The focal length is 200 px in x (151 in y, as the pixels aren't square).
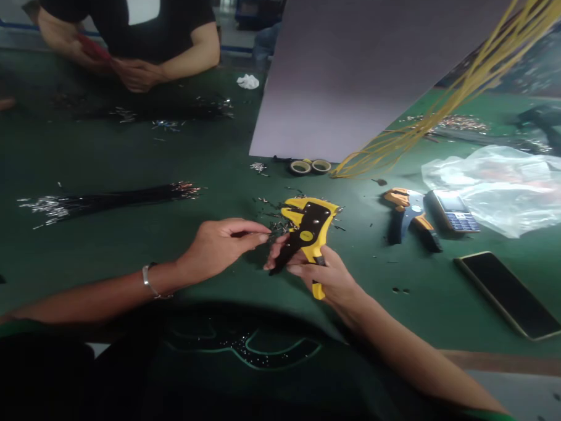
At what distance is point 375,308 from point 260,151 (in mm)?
410

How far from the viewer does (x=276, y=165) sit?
0.471m

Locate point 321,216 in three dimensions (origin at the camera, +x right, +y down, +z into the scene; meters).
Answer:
(0.045, 0.010, 0.260)

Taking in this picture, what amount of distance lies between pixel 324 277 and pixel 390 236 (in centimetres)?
25.9

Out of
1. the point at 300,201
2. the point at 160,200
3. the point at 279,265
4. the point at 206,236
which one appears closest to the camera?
the point at 206,236

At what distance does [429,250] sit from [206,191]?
1.508 ft

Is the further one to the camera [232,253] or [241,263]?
[241,263]

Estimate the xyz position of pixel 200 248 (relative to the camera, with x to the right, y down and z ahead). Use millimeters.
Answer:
(-91, 57, 204)

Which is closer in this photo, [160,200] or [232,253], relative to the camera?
[232,253]

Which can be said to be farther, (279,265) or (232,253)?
(279,265)

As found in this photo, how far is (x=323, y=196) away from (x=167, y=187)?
0.331 metres

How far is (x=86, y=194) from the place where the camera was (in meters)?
0.303

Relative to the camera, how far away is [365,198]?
1.605 feet

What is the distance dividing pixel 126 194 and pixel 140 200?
1.45 inches

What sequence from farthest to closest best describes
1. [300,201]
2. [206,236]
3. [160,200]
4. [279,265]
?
[160,200], [279,265], [300,201], [206,236]

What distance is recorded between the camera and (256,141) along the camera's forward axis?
0.419m

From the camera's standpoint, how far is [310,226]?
0.878ft

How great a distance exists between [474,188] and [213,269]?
625 millimetres

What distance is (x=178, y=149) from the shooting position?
0.416 metres

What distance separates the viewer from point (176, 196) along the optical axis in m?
0.356

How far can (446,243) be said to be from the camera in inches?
19.07

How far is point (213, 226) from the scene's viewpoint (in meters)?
0.217

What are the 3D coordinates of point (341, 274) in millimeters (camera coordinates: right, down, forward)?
(65, 97, 247)
